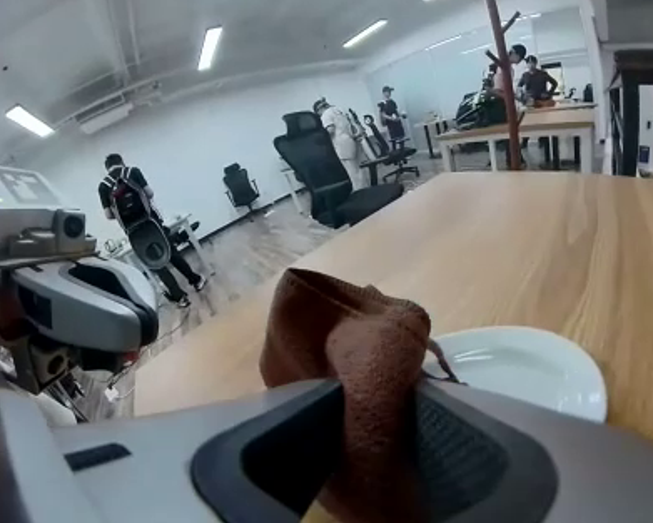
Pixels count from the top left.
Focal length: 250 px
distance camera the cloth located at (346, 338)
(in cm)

10.7

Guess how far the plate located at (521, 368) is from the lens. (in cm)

13.1

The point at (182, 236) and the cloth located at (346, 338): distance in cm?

429.6

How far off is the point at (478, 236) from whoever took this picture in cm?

30.3

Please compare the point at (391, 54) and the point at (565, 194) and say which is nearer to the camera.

point at (565, 194)

